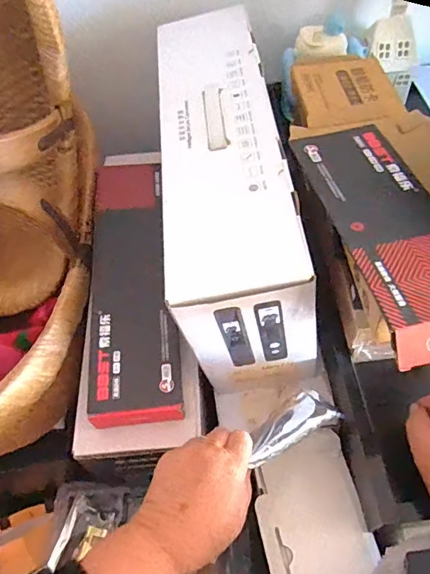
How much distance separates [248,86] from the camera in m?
0.52

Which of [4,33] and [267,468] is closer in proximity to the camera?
[267,468]

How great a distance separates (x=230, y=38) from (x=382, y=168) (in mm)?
293

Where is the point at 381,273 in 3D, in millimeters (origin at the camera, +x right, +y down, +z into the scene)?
(129, -11, 344)

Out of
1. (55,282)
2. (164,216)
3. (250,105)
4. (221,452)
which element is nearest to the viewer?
(221,452)

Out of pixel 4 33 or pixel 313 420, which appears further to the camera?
pixel 4 33

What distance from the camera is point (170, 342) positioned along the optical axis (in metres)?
0.53

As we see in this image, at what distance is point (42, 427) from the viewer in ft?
1.84

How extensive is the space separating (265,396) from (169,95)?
37.6cm

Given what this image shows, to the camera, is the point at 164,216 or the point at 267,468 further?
the point at 267,468

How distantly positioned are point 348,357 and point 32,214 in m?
0.41

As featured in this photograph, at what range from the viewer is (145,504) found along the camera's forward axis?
0.38 metres

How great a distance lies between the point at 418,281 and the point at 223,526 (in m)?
0.25

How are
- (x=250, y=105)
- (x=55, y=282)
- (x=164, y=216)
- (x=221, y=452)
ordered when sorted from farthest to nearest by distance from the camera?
(x=55, y=282)
(x=250, y=105)
(x=164, y=216)
(x=221, y=452)

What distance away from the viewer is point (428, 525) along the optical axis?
407 millimetres

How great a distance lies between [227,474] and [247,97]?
397 millimetres

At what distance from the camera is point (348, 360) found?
0.50 metres

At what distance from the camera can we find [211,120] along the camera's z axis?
1.629ft

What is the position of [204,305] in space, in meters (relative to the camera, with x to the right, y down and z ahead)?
(-0.009, 0.016, 0.381)

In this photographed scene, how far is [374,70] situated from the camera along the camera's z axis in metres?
0.56

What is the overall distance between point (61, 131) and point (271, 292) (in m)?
0.39

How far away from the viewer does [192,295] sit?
38.0cm

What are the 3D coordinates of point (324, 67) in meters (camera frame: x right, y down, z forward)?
(0.142, -0.284, 0.572)
